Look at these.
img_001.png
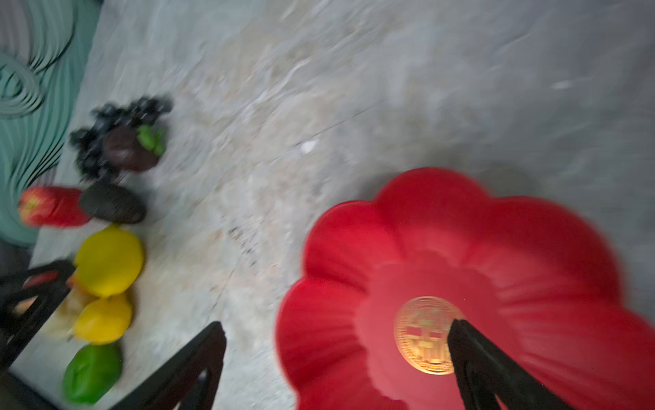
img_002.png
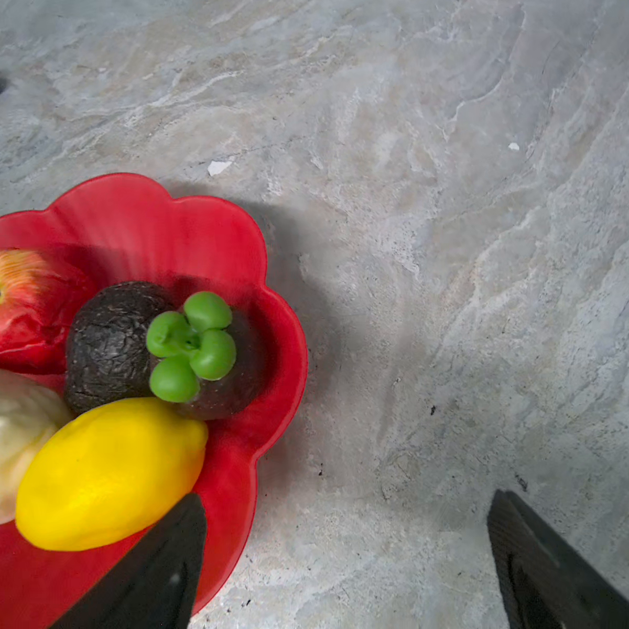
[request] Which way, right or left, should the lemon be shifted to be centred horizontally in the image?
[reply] right
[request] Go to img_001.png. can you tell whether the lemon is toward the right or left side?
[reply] left
